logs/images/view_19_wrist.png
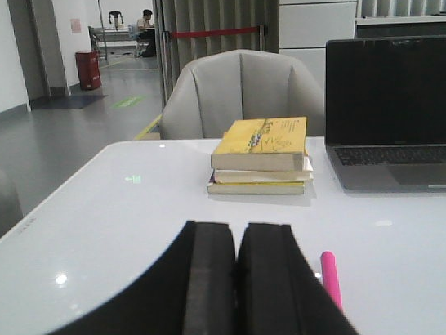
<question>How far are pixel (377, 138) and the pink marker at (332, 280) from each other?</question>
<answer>47.4 cm</answer>
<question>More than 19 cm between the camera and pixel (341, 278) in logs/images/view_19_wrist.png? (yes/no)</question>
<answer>yes</answer>
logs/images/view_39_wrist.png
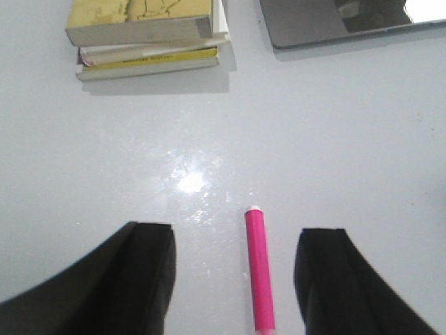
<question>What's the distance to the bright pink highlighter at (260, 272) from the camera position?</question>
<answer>31.5 cm</answer>
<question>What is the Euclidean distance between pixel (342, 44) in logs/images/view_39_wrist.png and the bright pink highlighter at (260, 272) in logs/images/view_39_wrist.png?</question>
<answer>27.5 cm</answer>
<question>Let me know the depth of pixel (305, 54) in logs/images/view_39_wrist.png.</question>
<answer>44.1 cm</answer>
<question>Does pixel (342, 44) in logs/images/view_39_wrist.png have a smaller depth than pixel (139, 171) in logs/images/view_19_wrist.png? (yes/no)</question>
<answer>yes</answer>
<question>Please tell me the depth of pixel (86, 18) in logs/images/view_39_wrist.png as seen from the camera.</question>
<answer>40.0 cm</answer>
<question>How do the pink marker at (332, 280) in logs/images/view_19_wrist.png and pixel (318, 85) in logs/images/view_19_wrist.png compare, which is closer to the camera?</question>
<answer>the pink marker at (332, 280) in logs/images/view_19_wrist.png</answer>
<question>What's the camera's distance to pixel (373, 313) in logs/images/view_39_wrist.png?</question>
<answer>7.9 cm</answer>
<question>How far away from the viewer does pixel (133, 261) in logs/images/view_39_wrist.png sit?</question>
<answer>9.8 cm</answer>
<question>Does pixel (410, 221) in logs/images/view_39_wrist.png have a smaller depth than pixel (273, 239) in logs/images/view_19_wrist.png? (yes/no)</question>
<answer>no</answer>
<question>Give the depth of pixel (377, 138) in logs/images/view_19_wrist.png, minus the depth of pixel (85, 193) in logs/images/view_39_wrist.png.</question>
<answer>42.2 cm</answer>
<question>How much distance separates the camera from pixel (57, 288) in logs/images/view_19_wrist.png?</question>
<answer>44.1 cm</answer>
